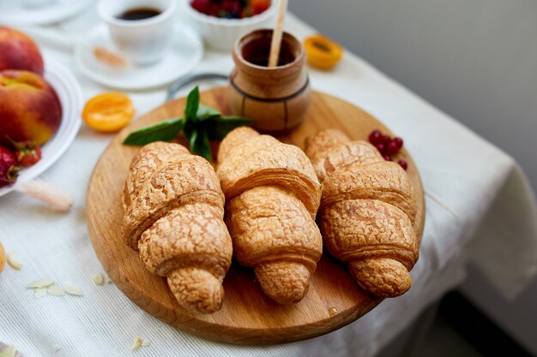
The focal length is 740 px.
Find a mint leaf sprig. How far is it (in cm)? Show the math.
Location: (191, 127)
Edges: (123, 142), (250, 120)
Span in the image = √((250 − 123)² + (142 − 120)²) = 129 px
Physical span ≈ 12.3 cm
Depth = focal length × physical span ÷ span in the image = 740 × 12.3 ÷ 129 = 70.6 cm
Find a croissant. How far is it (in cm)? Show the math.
Location: (272, 211)
Edges: (250, 128), (296, 301)
Span in the image = √((296 − 250)² + (301 − 128)²) = 179 px
Physical span ≈ 14.5 cm
Depth = focal length × physical span ÷ span in the image = 740 × 14.5 ÷ 179 = 59.9 cm
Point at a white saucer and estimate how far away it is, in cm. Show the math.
Location: (135, 74)
Edges: (76, 65), (202, 56)
Span in the image = √((202 − 76)² + (65 − 56)²) = 126 px
Physical span ≈ 14.2 cm
Depth = focal length × physical span ÷ span in the image = 740 × 14.2 ÷ 126 = 83.4 cm
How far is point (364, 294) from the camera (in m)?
0.610
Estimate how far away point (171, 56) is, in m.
0.858
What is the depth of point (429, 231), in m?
0.693
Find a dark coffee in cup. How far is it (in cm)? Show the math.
Location: (138, 14)
Edges: (117, 16), (159, 11)
Span in the image = √((159 − 117)² + (16 − 11)²) = 42 px
Physical span ≈ 4.8 cm
Depth = focal length × physical span ÷ span in the image = 740 × 4.8 ÷ 42 = 84.6 cm
